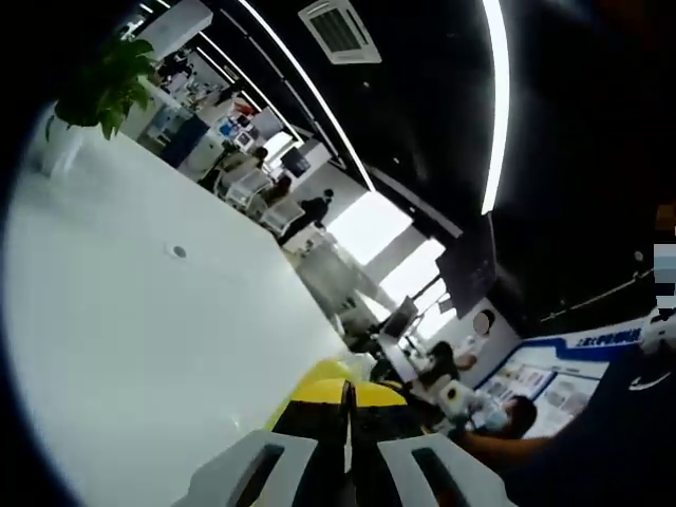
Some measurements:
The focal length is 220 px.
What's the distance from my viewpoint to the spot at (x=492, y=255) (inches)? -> 39 inches
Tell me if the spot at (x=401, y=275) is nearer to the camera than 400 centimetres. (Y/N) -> N
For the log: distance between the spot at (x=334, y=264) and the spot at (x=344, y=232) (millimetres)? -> 4078 millimetres
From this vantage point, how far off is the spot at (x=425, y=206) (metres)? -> 4.30 metres
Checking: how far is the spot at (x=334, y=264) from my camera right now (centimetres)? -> 178 centimetres
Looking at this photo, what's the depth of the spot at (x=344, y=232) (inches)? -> 225 inches
